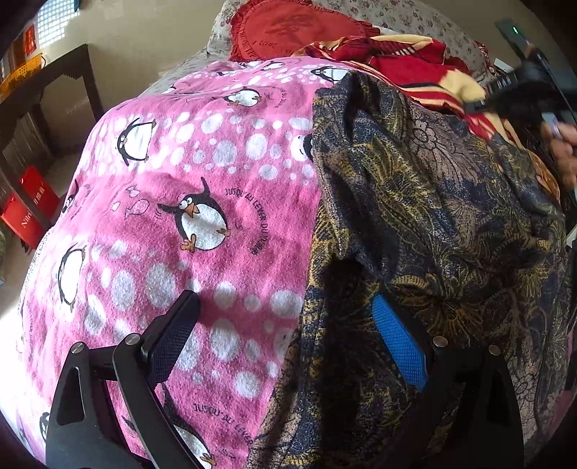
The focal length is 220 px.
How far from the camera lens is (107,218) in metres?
0.122

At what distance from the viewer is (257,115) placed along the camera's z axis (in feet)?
0.546

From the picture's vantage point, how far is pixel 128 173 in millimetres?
162

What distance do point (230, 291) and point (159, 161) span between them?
127 mm

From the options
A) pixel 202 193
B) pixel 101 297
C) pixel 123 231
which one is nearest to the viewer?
pixel 101 297

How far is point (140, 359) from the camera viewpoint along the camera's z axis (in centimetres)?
5.9

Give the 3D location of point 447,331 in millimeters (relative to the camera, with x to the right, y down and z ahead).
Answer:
(107, 63, 108)

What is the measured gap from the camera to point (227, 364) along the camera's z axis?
3.91 inches

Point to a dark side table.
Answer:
[45,73]

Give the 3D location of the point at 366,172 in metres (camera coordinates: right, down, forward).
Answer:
(0.050, -0.040, 0.127)

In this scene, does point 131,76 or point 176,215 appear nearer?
point 176,215

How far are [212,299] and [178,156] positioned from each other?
116mm

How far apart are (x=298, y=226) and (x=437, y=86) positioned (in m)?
0.305

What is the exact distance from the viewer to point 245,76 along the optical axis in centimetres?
27.7

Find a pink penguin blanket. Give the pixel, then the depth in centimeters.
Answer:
(202, 162), 15.3 centimeters

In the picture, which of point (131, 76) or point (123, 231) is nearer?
point (123, 231)

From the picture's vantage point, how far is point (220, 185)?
14.8 cm

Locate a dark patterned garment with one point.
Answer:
(432, 216)

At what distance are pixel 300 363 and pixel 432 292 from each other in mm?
92

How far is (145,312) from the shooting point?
98mm
